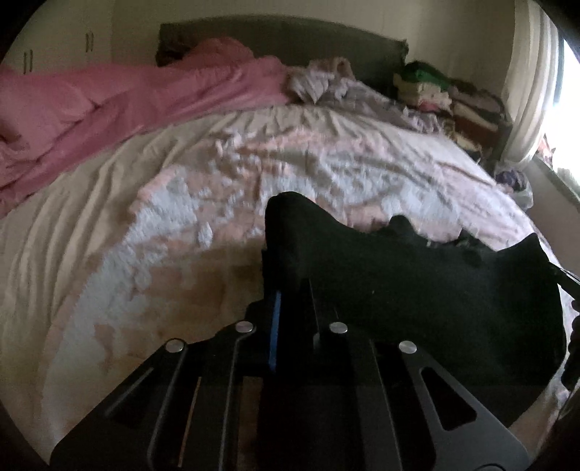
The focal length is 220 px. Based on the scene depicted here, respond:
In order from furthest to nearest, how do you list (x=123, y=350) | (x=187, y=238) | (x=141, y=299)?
(x=187, y=238), (x=141, y=299), (x=123, y=350)

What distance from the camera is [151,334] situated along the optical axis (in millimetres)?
128

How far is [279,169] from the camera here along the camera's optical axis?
12.21 inches

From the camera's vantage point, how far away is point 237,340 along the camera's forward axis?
6.9 centimetres

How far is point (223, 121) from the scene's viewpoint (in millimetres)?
504

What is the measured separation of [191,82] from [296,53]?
1224 millimetres

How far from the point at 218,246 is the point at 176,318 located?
0.07m

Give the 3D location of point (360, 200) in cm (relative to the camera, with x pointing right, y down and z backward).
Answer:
(9.3, -4.0, -28.2)

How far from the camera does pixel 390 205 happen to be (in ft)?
0.88

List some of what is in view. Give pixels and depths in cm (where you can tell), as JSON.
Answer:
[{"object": "pink duvet", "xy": [127, 97], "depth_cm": 41.9}, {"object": "black garment", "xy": [416, 290]}]

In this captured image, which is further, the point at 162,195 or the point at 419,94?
the point at 419,94

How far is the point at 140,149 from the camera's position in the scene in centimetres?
37.9

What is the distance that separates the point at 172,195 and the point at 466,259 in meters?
0.36

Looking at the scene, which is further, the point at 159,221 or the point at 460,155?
the point at 460,155

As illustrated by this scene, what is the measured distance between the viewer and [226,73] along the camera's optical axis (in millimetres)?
606

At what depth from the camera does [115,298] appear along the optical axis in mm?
138

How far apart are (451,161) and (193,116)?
0.80 m

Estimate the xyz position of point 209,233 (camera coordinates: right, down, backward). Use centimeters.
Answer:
(-7.5, 0.2, -20.2)
